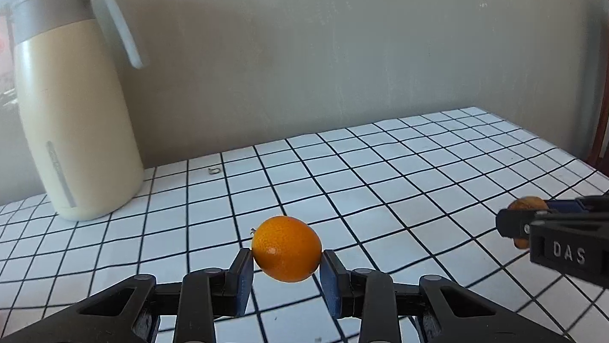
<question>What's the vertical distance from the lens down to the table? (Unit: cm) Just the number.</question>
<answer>18.4</answer>
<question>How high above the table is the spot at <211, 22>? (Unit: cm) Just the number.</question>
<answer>18.1</answer>
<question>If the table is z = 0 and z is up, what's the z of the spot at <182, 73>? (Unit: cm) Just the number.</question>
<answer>11.8</answer>
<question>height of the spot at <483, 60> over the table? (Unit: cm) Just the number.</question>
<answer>9.2</answer>
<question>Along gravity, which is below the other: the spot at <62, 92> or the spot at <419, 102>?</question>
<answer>spot at <419, 102></answer>
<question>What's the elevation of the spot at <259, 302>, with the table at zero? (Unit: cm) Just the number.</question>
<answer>0.0</answer>
